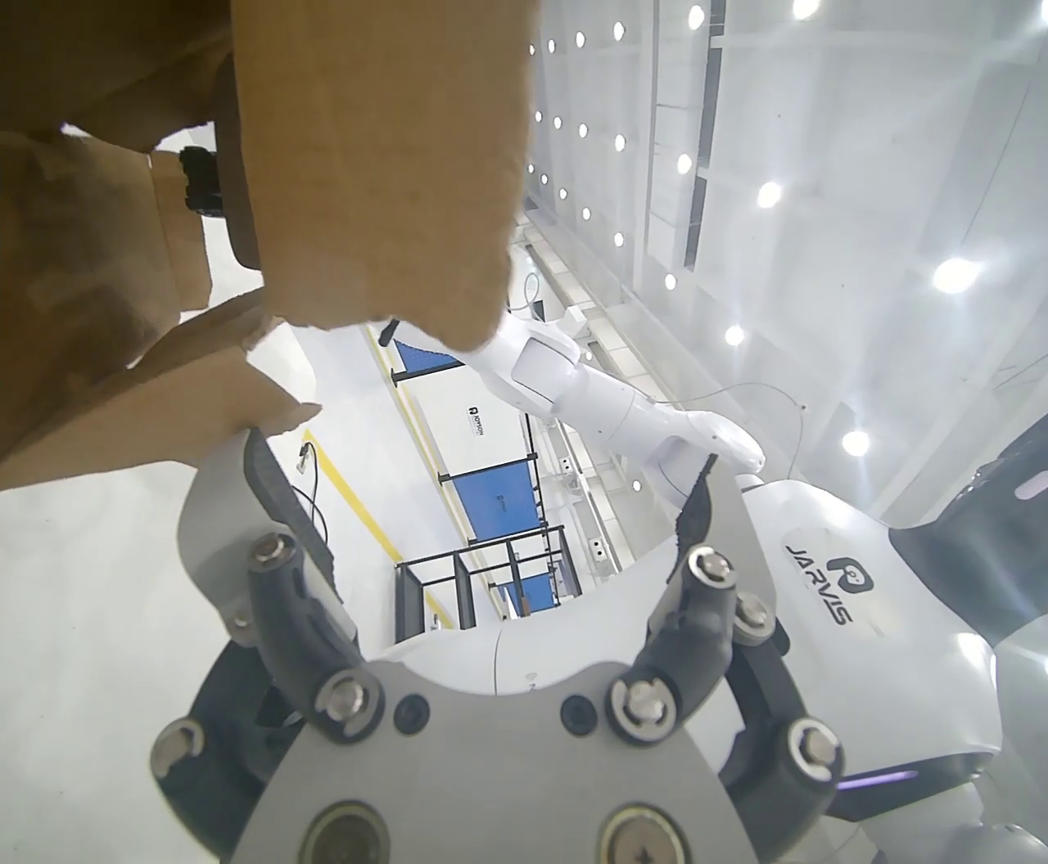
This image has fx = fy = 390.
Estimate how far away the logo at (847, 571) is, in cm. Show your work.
Real size ≈ 3.0 cm
Endpoints: (838, 558), (861, 592)
Size in pixels = √((861 − 838)² + (592 − 558)²) = 41 px
Distance from the camera = focal length × real size ÷ size in pixels = 390 × 3.0 ÷ 41 = 28.5 cm
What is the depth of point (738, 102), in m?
3.429
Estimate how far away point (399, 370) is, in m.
3.565
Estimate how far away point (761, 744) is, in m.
0.063
